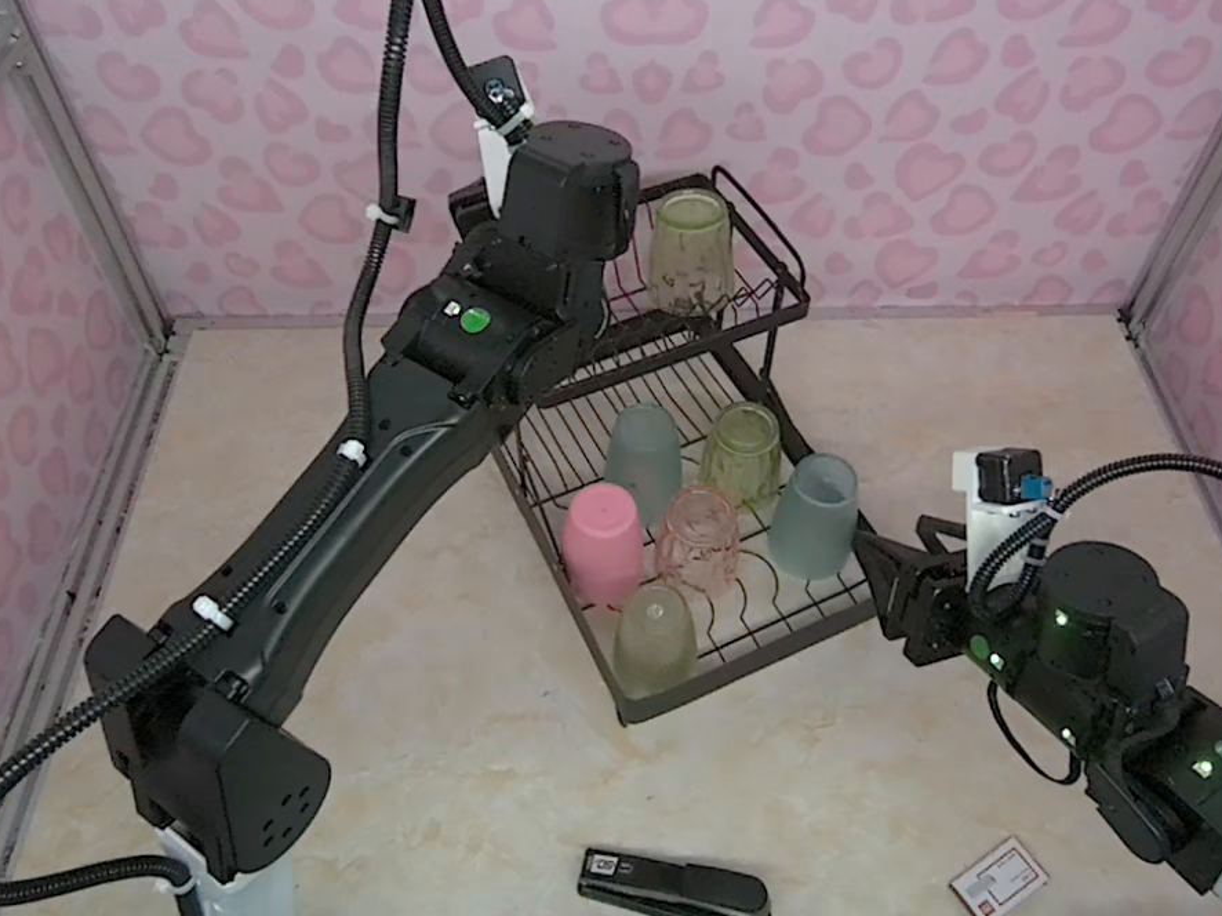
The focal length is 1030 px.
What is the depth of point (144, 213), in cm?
114.5
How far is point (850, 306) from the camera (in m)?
1.262
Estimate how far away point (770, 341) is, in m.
1.011
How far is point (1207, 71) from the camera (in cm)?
102.3
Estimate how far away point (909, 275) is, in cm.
122.5
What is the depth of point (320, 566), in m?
0.479
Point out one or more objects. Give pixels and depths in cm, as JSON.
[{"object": "yellow-green clear cup", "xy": [738, 453], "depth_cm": 96.8}, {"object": "clear pink plastic cup", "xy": [695, 531], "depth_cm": 97.0}, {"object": "yellow-green cup", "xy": [691, 229], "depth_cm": 91.2}, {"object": "yellow-green cup front", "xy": [655, 626], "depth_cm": 85.3}, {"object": "opaque pink cup", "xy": [600, 526], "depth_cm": 89.5}, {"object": "black wire dish rack", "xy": [701, 530], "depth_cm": 96.7}]
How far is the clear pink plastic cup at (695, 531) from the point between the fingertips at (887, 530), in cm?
25.1
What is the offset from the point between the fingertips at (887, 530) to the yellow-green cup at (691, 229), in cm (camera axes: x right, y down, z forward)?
-12.7, -24.6, 16.1
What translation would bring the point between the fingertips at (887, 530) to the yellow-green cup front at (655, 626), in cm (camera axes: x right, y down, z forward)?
-16.3, 9.2, 10.2
